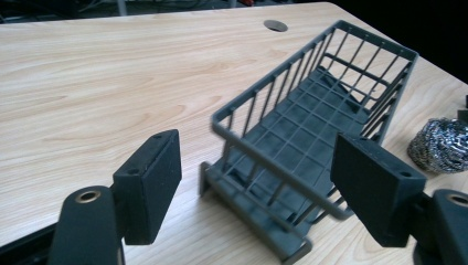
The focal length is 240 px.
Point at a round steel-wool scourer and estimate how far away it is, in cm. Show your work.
Location: (437, 148)
Opposite edges: (437, 119), (437, 172)
Span in the image = 172 - 119 = 53 px
Actual span ≈ 5.9 cm
Distance = focal length · actual span / span in the image = 240 · 5.9 / 53 = 26.7 cm
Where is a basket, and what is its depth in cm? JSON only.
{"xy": [277, 138], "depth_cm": 24.1}
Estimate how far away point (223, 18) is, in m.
0.458
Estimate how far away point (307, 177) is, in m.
0.223
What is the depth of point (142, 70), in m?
0.319
